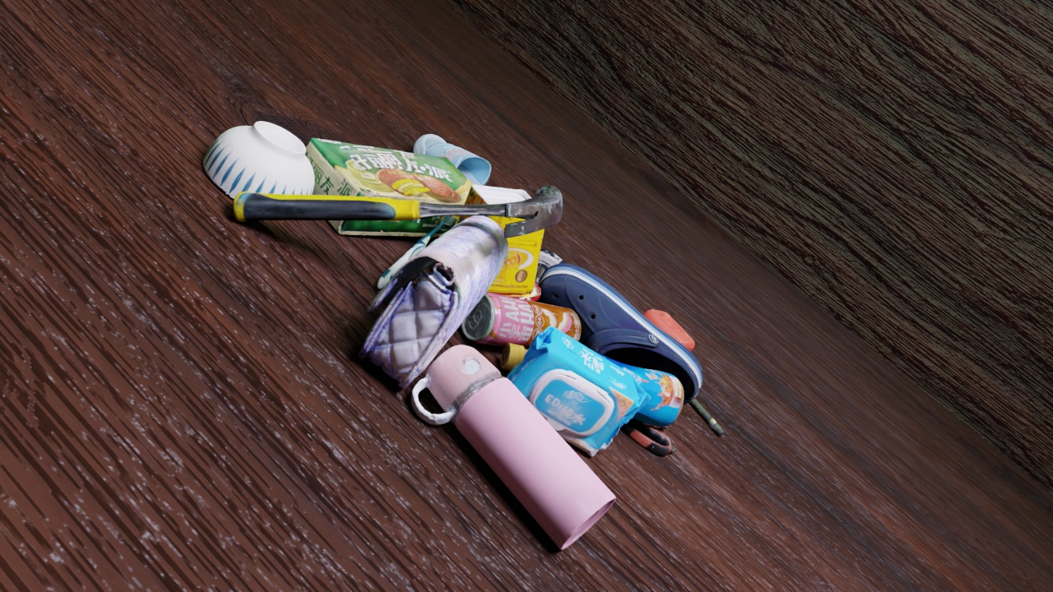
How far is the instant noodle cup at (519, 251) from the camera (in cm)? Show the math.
Opposite edges: (498, 186), (524, 296)
Physical size ≈ 13.6 cm
Apparent size = √((524 - 498)² + (296 - 186)²) = 113 px
Focal length ≈ 750 px
Distance = focal length · physical size / apparent size = 750 · 13.6 / 113 = 90.3 cm
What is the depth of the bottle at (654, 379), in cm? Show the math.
Opposite edges: (504, 348), (682, 408)
Physical size ≈ 21.5 cm
Apparent size = √((682 - 504)² + (408 - 348)²) = 188 px
Distance = focal length · physical size / apparent size = 750 · 21.5 / 188 = 85.8 cm
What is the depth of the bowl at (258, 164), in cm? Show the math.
Opposite edges: (202, 166), (312, 167)
Physical size ≈ 11.9 cm
Apparent size = √((312 - 202)² + (167 - 166)²) = 110 px
Distance = focal length · physical size / apparent size = 750 · 11.9 / 110 = 81.1 cm
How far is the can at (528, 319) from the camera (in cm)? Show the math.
Opposite edges: (464, 320), (581, 331)
Physical size ≈ 13.7 cm
Apparent size = √((581 - 464)² + (331 - 320)²) = 118 px
Distance = focal length · physical size / apparent size = 750 · 13.7 / 118 = 87.1 cm
